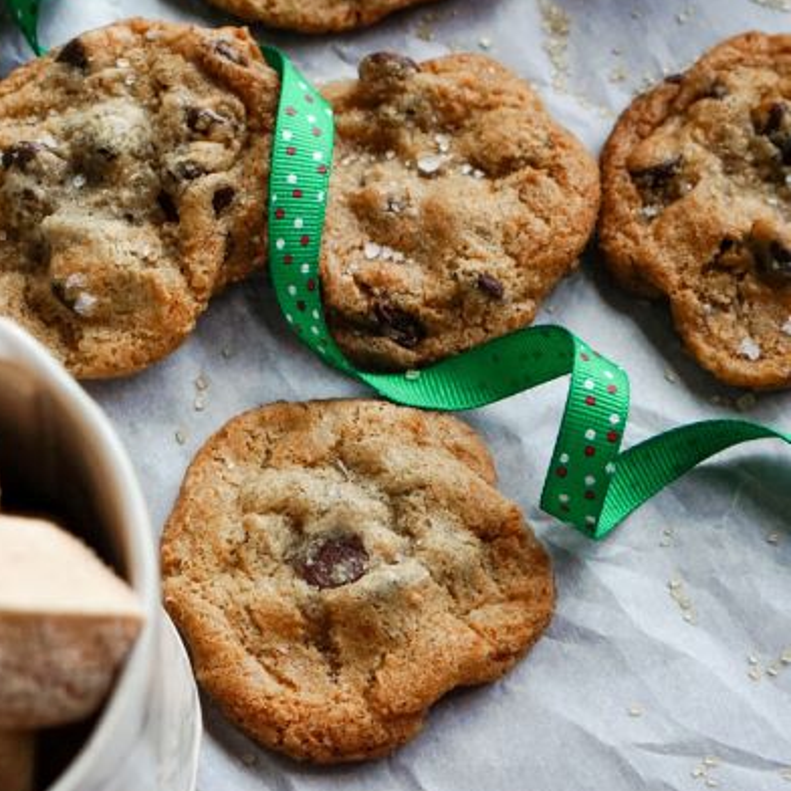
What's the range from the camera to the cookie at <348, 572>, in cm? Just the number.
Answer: 43.5
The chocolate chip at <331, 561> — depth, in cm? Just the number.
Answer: 43.5
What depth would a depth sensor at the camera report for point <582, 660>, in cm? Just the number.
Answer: 44.2
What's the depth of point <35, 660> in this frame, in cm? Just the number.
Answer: 31.6
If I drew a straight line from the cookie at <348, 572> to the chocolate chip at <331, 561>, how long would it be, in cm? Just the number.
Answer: 0.4
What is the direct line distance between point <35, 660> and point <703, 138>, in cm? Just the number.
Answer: 22.1
